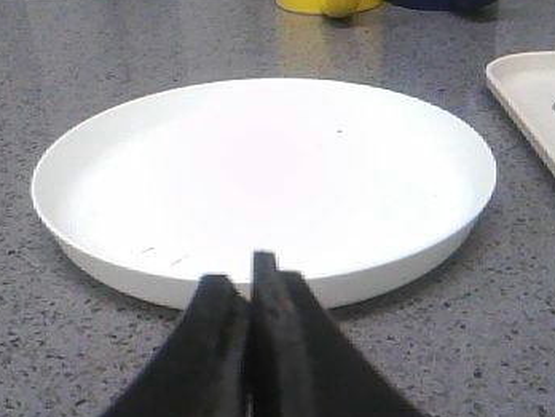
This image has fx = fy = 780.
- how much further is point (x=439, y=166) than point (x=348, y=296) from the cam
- Point (x=439, y=166) is farther by 83 mm.
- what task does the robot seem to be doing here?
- it's hard to say for sure, but it looks like some kind of tableware handling.
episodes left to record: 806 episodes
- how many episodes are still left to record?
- 806 episodes
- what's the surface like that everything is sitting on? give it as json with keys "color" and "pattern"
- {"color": "grey", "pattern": "speckled"}
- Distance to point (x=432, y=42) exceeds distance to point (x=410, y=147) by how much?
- Point (x=432, y=42) sits 157 mm further back.
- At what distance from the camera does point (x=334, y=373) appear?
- Roughly 90 mm from the viewpoint.
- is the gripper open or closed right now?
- it looks closed or nearly closed, with the dark fingers right next to each other.
